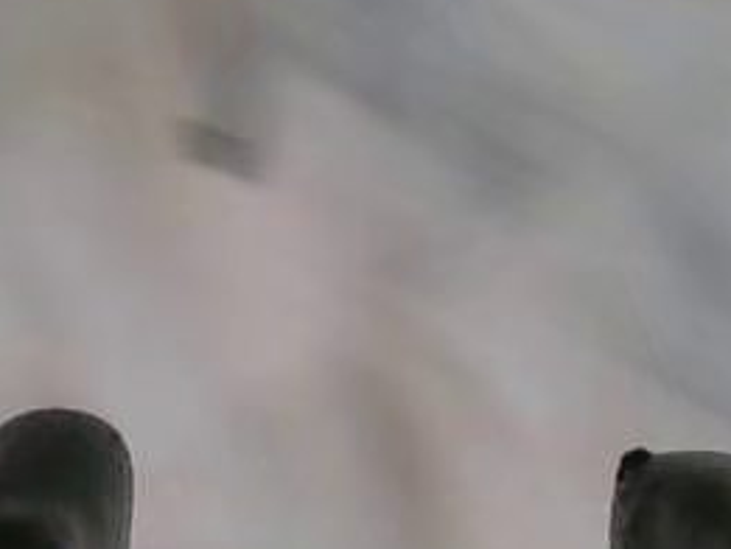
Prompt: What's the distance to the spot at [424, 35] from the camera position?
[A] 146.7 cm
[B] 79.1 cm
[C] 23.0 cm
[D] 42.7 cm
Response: B

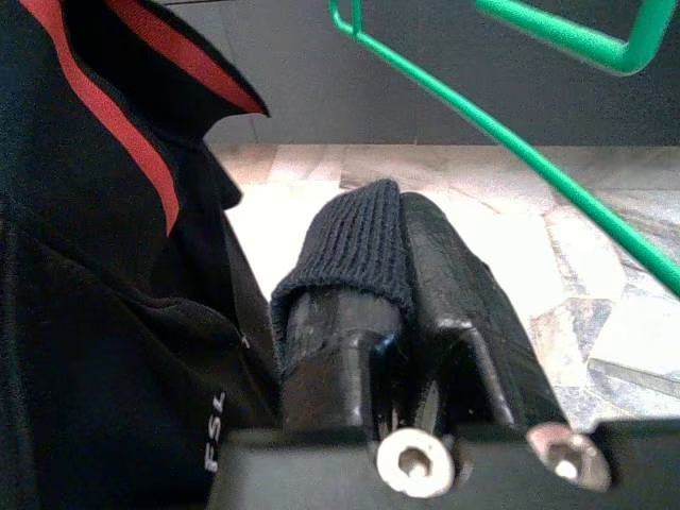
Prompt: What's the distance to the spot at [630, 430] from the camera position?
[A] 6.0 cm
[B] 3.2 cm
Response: A

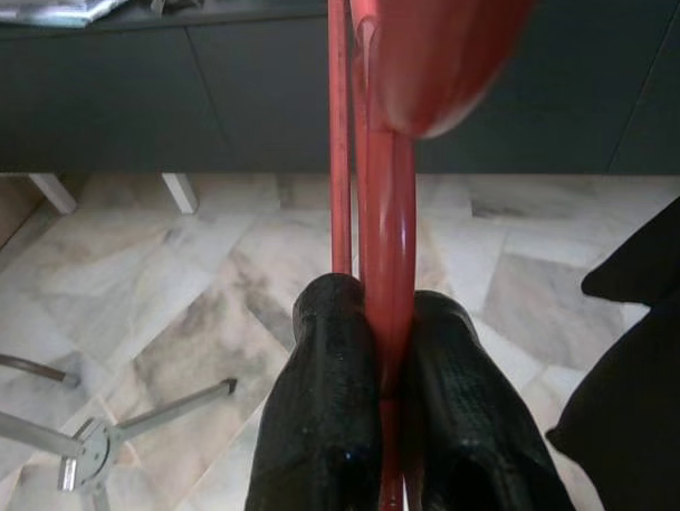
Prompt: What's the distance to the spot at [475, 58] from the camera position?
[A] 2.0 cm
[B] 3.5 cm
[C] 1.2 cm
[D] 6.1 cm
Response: D

